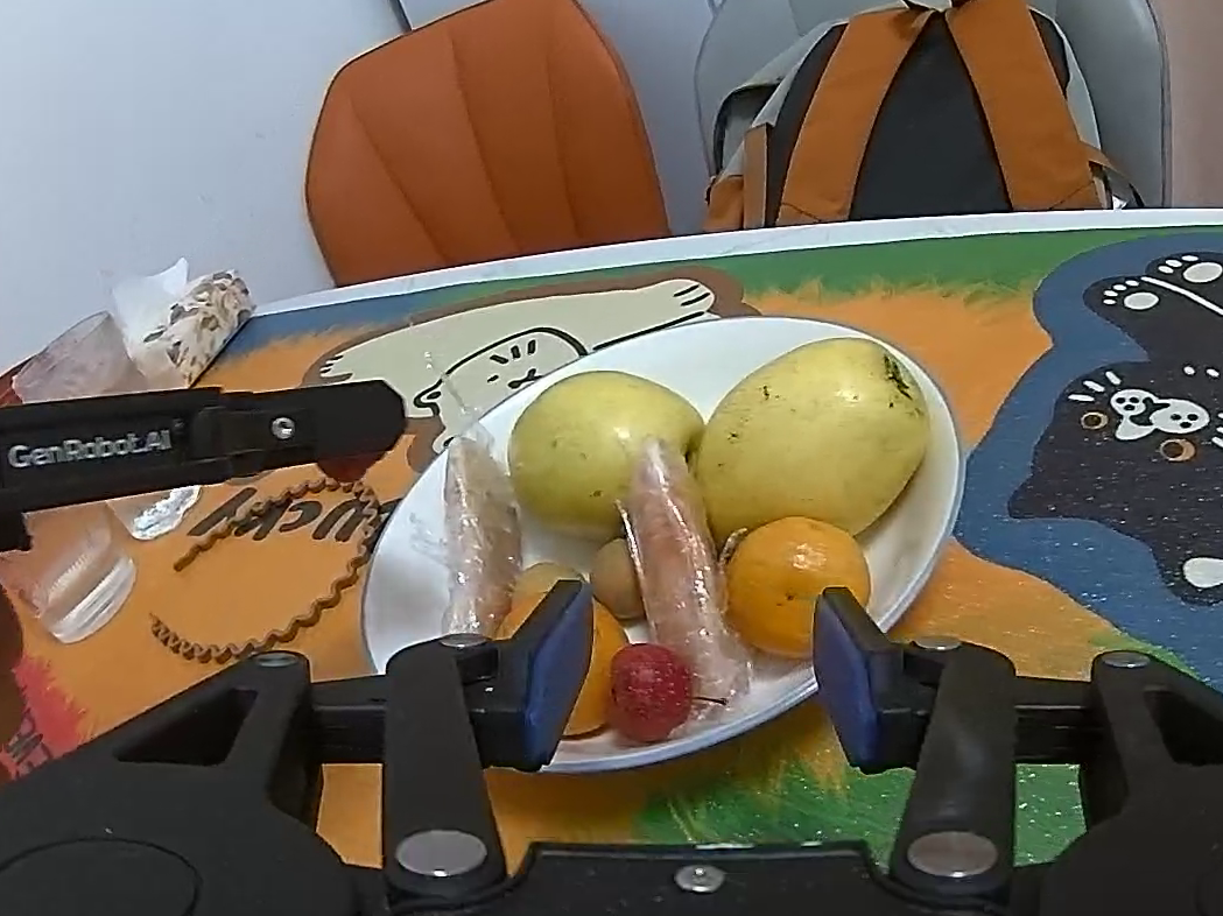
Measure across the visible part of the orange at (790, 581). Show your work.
Actual size ~ 4.0 cm
Endpoints: (738, 632), (844, 530)
Size in pixels = sqrt((844 - 738)**2 + (632 - 530)**2) = 147 px
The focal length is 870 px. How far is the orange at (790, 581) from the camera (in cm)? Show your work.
Depth = focal length * actual size / size in pixels = 870 * 4.0 / 147 = 23.7 cm
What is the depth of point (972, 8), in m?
0.665
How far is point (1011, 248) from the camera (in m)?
0.418
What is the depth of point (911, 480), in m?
0.264
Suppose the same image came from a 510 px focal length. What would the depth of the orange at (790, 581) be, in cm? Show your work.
Depth = focal length * actual size / size in pixels = 510 * 4.0 / 147 = 13.9 cm
